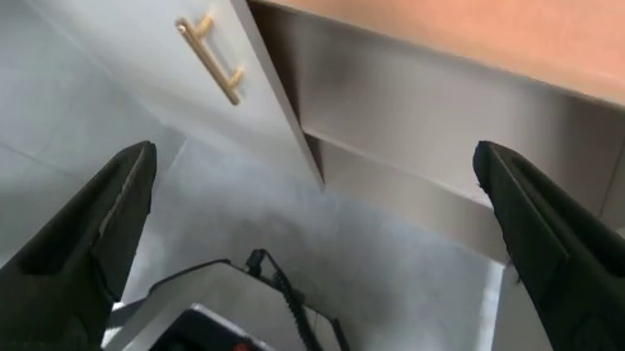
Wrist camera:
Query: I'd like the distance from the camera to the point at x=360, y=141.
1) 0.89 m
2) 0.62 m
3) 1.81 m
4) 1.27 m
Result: 2
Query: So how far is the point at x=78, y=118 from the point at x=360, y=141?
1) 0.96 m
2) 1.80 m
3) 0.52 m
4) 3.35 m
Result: 3
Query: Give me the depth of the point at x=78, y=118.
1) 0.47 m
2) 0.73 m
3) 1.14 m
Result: 2
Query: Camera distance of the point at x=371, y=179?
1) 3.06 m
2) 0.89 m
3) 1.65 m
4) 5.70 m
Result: 2
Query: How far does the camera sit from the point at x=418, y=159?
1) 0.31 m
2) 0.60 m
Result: 2
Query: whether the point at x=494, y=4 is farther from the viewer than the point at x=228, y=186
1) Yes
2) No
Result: 2
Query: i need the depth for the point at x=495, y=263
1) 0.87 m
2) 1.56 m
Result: 1
